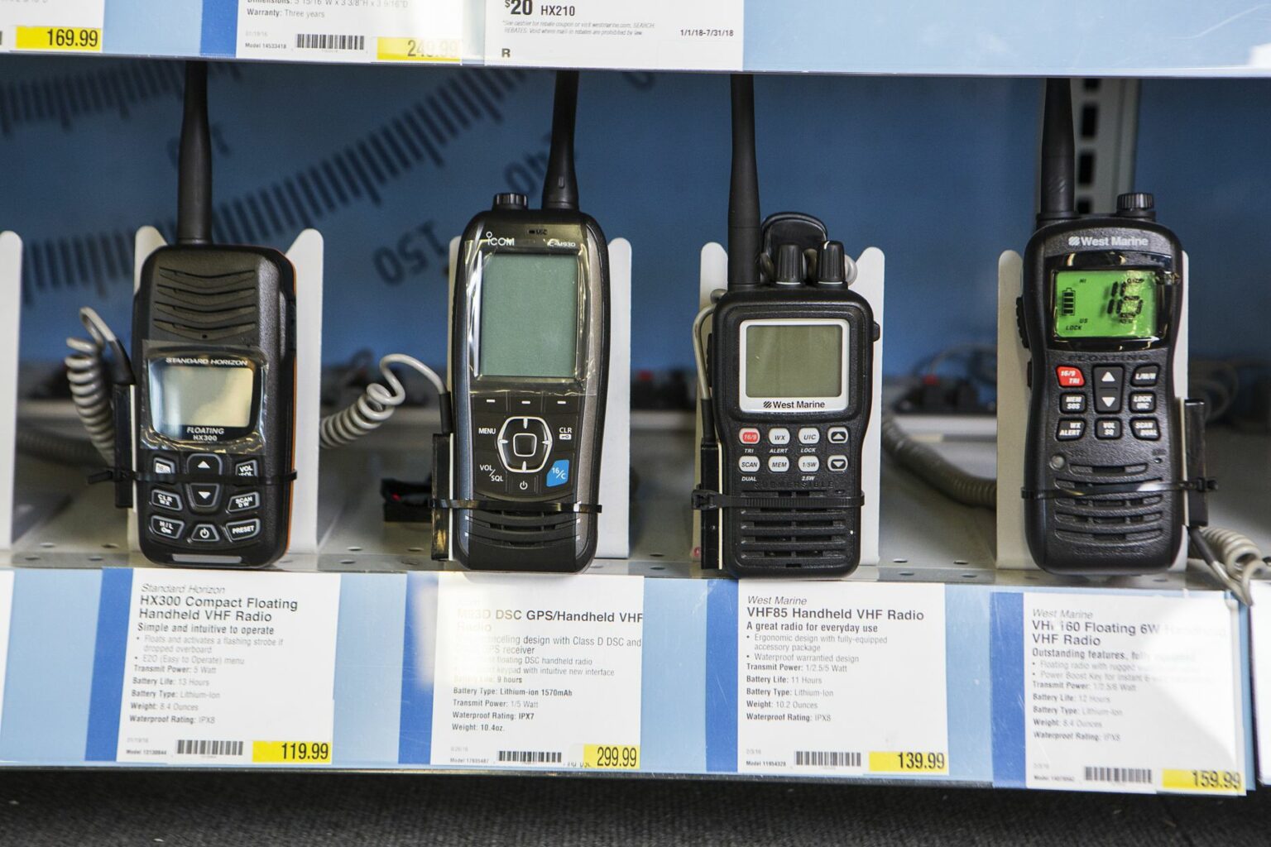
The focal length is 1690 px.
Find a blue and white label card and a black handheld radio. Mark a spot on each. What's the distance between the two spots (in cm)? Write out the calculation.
Blue and white label card: at (1117, 691), depth ≈ 63.2 cm
Black handheld radio: at (213, 382), depth ≈ 64.2 cm
Offset in the image plane ≈ 36.0 cm
Depth offset = 64.2 - 63.2 = 1.0 cm
Straight-line distance = sqrt(offset in the image plane^2 + depth offset^2) = sqrt(36.0^2 + 1.0^2) = 36.0 cm
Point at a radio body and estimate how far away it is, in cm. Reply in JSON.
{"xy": [529, 388], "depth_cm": 64.1}
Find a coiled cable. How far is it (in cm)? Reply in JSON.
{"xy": [93, 381], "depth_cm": 70.5}
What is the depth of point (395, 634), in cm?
64.4
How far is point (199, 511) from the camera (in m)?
0.643
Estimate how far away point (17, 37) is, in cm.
62.2
